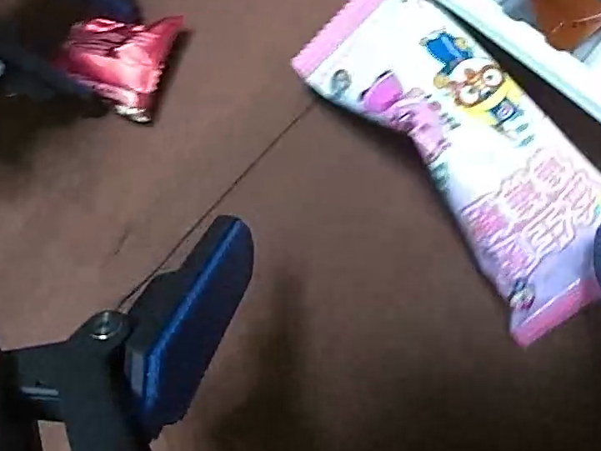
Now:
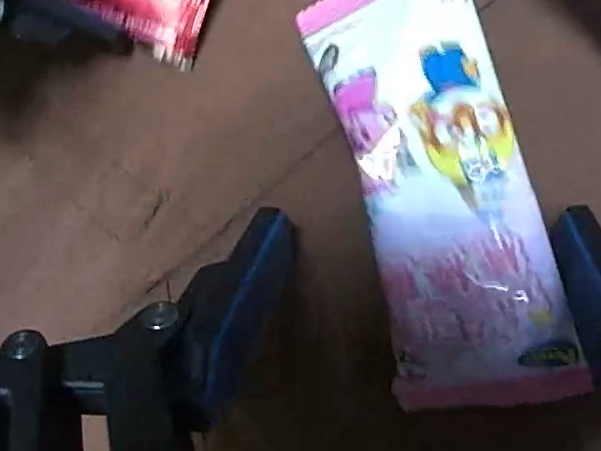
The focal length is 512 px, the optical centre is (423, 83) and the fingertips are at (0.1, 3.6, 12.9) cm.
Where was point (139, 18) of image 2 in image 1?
[109, 85]
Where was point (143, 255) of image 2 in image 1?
[114, 275]
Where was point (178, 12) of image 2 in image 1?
[139, 78]
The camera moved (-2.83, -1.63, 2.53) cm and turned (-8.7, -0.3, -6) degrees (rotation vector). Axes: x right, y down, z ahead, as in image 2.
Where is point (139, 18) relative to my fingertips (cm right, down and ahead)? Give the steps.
Match in image 1: (109, 85)
Lens distortion: large, but it has little effect on this depth
Corrected for the turn = (109, 85) rotated by (8.7, 0.3, 6) degrees = (113, -26)
Parallax in y = -26 - 18 = -44 px
Pixels from centre = -26 - 83 = -109 px
Depth = (focal length · move down - pixels from centre · move ahead) / parallax = (512 · (-1.63) - (-109) · 2.53) / (-44) = (-834.56 - (-275.77)) / (-44) = -558.79 / (-44) = 12.7 cm
Right of the camera ≈ -8.0 cm
Down from the camera ≈ -1.8 cm
From the fingertips = (right, down, depth) - fingertips = (-8.0, -1.8, 12.7) - (0.1, 3.6, 12.9) = (-8.1, -5.4, -0.2) cm
Between the fingers? no
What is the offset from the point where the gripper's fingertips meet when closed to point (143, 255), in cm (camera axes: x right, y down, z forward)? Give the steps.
Match in image 1: (114, 275)
Lens distortion: too large to triangulate
Estimated depth ≈ 11.9 cm
Right of the camera ≈ -7.6 cm
Down from the camera ≈ 4.7 cm
From the fingertips = (right, down, depth) - fingertips = (-7.6, 4.7, 11.9) - (0.1, 3.6, 12.9) = (-7.7, 1.1, -1.0) cm
Between the fingers? no
